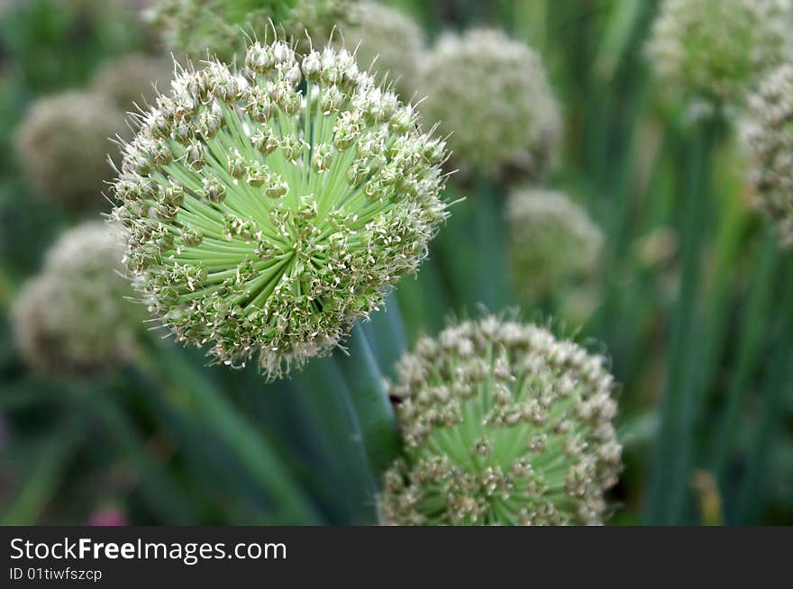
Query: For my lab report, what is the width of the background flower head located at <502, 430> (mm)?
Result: Maybe 56 mm.
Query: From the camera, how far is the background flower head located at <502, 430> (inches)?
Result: Roughly 13.1 in from the viewpoint.
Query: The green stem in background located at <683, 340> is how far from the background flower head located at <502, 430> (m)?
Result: About 0.134 m.
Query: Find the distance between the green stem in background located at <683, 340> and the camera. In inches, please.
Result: Around 17.4 in.
